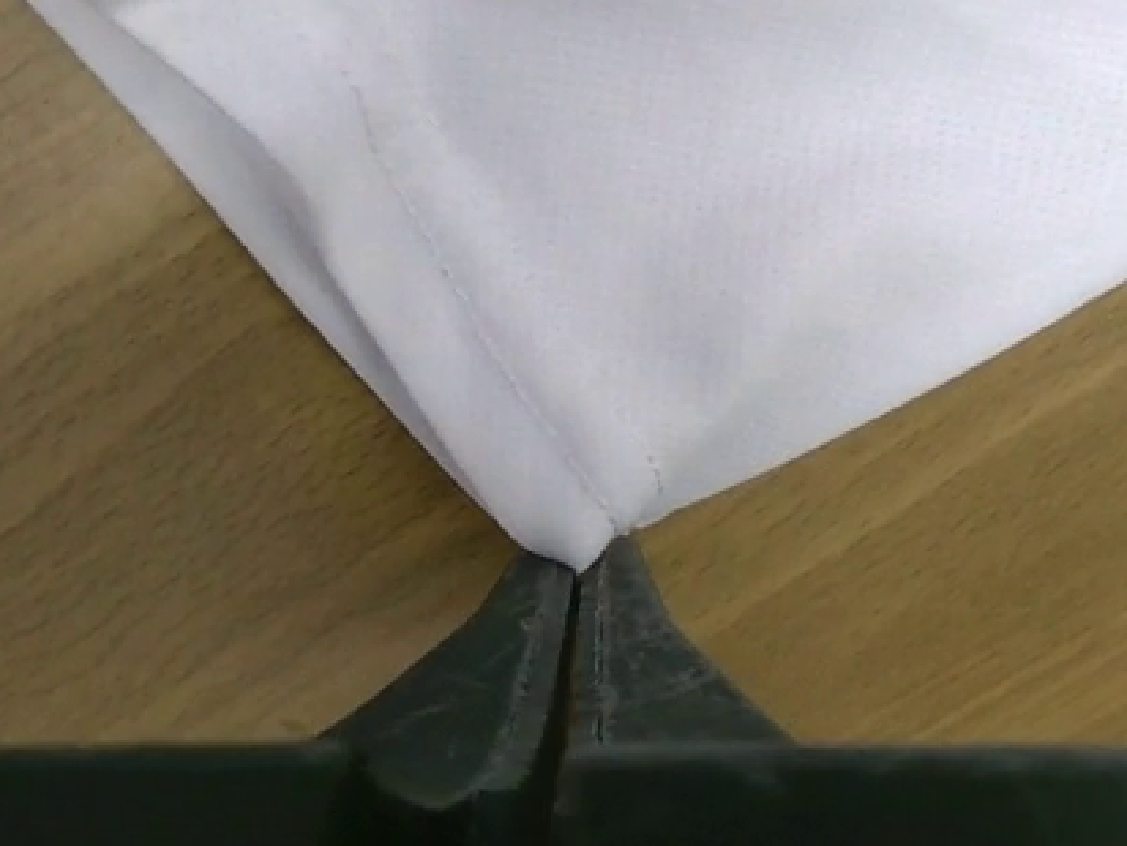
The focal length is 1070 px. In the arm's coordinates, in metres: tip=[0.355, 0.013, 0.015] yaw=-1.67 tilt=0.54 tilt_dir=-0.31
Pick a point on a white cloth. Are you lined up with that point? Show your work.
White cloth: pixel (664, 113)
Going straight down, the gripper lands at: (583, 544)
Error right in the picture: about 0.010 m
Error up in the picture: about 0.059 m
Picture right, in the arm's axes = (cos(yaw), sin(yaw)) = (cos(-1.67), sin(-1.67)) = (-0.099, -0.995)
Picture up, in the arm's axes = (-sin(yaw), cos(yaw)) = (0.995, -0.099)
Move = error right * picture right + error up * picture up = 0.010 * (-0.099, -0.995) + 0.059 * (0.995, -0.099) = (0.058, -0.016) m
Goal = tip + move = (0.355, 0.013) + (0.058, -0.016) = (0.413, -0.003) m
Distance to move = sqrt(0.058^2 + (-0.016)^2) = 0.060 m
Lined up (within 0.02 m)? 0.060 >= 0.02, so no
